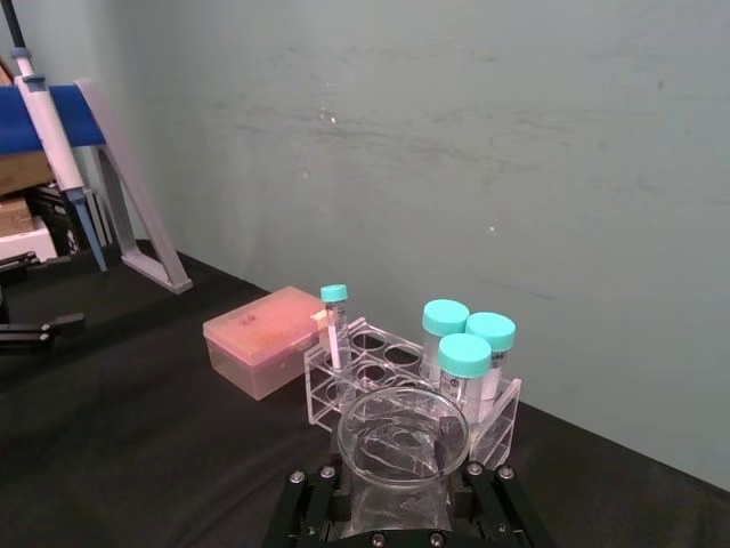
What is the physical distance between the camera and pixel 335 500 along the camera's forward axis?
12.8cm

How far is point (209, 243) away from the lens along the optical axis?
4.124ft

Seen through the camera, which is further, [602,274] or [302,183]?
[302,183]

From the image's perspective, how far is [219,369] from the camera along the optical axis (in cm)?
46.2

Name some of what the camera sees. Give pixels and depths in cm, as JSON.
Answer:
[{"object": "pipette", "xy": [46, 127], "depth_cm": 47.6}]

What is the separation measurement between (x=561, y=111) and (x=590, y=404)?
43.9 cm

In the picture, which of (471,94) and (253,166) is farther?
(253,166)

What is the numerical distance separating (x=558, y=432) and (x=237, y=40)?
0.90 m

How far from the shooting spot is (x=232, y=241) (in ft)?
3.87

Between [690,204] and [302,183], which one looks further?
[302,183]

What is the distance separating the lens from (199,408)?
0.42 metres

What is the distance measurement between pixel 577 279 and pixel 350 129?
17.79 inches

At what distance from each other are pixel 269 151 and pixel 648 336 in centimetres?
76.7

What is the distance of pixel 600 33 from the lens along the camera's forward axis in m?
0.52

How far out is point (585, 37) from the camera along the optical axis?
0.53 metres

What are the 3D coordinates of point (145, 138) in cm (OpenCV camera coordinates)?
(-62.6, -38.9, 127.6)

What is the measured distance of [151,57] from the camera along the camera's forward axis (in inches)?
43.84

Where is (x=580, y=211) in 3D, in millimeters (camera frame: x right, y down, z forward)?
(291, -85, 603)
